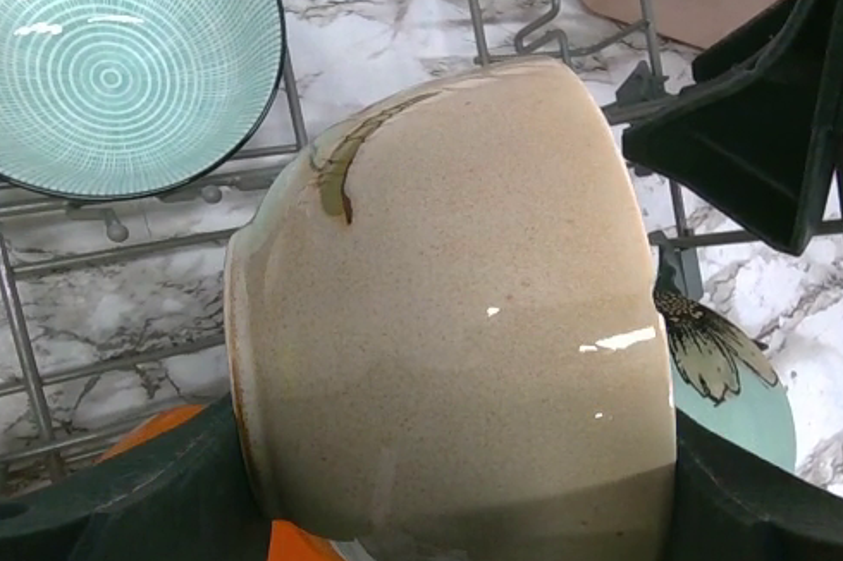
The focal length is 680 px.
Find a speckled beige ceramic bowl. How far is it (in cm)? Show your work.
Pixel: (448, 345)
Endpoints: (235, 389), (659, 319)
Apparent size = √((659 - 235)² + (389 - 319)²) = 430 px
True size ≈ 6.6 cm
Distance from the camera = focal length · true size / apparent size = 680 · 6.6 / 430 = 10.4 cm
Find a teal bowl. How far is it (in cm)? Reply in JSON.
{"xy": [107, 19], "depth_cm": 22.7}
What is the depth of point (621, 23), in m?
0.39
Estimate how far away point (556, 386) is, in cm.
9.6
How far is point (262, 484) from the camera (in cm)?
11.2
